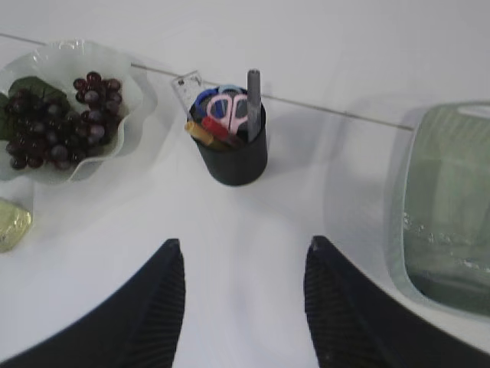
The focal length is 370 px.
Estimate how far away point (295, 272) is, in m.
0.421
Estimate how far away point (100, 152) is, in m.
0.491
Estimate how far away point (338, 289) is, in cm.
8.6
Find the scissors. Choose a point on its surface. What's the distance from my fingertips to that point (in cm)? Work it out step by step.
Where the fingertips would meet: pixel (243, 248), depth ~ 12.1 cm
Scissors: pixel (228, 120), depth ~ 39.8 cm
Forward = object depth - fingertip depth = 39.8 - 12.1 = 27.7 cm
Right of the fingertips ~ -1.8 cm
Down from the fingertips ~ -7.7 cm
Total distance = sqrt(forward**2 + right**2 + down**2) = sqrt(27.7**2 + (-1.8)**2 + (-7.7)**2) = 28.8 cm
